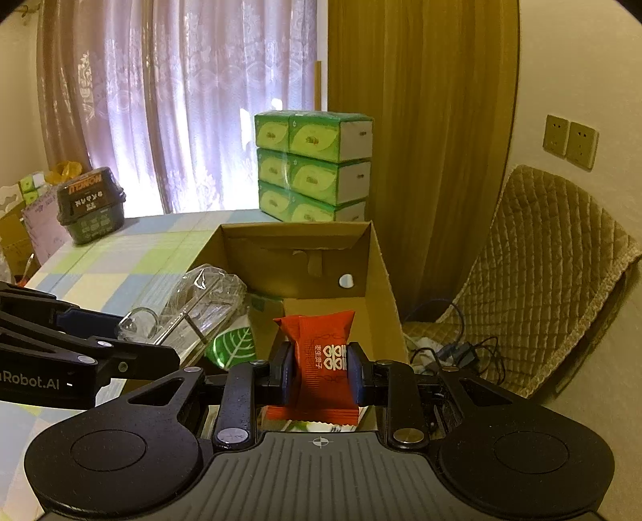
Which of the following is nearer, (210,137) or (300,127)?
(300,127)

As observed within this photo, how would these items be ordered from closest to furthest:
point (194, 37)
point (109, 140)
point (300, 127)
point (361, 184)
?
1. point (300, 127)
2. point (361, 184)
3. point (194, 37)
4. point (109, 140)

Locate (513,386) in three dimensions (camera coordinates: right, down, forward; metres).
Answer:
(0.423, 0.237, 0.525)

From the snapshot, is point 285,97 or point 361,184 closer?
point 361,184

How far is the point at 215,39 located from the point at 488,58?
125.6 centimetres

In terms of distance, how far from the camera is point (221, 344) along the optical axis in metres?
0.303

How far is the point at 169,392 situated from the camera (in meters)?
0.076

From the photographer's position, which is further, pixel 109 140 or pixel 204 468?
pixel 109 140

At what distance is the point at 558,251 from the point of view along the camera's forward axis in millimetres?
446

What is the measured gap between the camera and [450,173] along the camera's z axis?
698 millimetres

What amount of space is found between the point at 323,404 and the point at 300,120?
514mm

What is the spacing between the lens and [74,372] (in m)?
0.074

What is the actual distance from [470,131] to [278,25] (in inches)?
42.65

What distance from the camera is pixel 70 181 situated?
55.3 cm

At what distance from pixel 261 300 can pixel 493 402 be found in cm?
36.1

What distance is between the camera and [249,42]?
1.091 meters

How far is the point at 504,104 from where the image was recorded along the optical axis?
573 mm

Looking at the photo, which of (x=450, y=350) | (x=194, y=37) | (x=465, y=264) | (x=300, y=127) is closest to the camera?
(x=300, y=127)

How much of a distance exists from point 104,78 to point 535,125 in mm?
1933

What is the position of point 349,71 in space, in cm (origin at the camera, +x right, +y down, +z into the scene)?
(6.6, -45.8, 55.3)

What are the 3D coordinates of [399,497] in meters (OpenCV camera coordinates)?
(0.013, 0.037, 0.040)

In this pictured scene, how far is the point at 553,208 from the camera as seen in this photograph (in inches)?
18.05

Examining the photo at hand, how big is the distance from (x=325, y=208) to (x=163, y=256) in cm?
35.0
